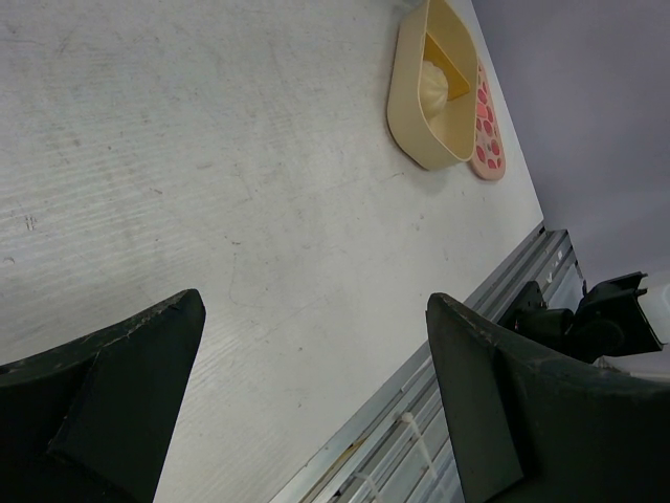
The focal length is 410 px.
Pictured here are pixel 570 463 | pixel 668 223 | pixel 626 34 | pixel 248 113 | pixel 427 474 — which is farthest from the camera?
pixel 668 223

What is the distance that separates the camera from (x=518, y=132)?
0.680 m

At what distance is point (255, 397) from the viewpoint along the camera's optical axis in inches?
10.25

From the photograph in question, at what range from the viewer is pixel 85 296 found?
0.673 feet

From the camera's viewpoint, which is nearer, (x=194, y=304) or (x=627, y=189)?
(x=194, y=304)

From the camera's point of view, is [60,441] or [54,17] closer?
[60,441]

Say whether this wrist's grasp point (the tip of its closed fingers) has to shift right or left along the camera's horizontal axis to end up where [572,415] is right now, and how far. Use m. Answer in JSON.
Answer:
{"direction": "right", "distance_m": 0.042}

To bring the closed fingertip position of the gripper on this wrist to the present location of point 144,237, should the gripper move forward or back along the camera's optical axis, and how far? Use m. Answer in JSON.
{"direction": "forward", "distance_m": 0.081}

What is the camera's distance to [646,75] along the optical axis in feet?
1.827

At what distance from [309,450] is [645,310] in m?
0.349

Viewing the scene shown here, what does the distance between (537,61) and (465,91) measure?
24.7cm

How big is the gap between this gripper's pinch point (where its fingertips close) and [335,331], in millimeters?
171

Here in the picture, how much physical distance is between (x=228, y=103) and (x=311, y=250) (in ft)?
0.394

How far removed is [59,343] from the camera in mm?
194

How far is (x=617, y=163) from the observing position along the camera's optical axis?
2.025 feet

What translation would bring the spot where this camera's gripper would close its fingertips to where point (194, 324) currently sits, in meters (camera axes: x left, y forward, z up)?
(0.042, -0.005, -0.008)

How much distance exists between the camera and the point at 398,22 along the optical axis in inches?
17.99

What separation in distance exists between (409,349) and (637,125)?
50.6 cm

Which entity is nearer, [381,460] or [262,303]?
[262,303]

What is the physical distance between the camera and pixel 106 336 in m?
0.098

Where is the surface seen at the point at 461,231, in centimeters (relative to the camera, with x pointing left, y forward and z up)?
(-15.4, 47.2, 2.8)

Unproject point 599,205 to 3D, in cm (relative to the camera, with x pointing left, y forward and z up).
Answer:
(-43.9, 65.7, 8.0)

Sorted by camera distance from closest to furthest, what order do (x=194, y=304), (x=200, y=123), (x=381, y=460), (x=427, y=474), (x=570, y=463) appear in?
1. (x=570, y=463)
2. (x=194, y=304)
3. (x=200, y=123)
4. (x=381, y=460)
5. (x=427, y=474)

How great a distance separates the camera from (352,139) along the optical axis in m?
0.367

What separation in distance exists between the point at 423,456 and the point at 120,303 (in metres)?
0.290

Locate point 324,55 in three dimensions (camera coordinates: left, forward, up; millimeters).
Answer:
(3, 361, 177)

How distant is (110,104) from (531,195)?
1.989ft
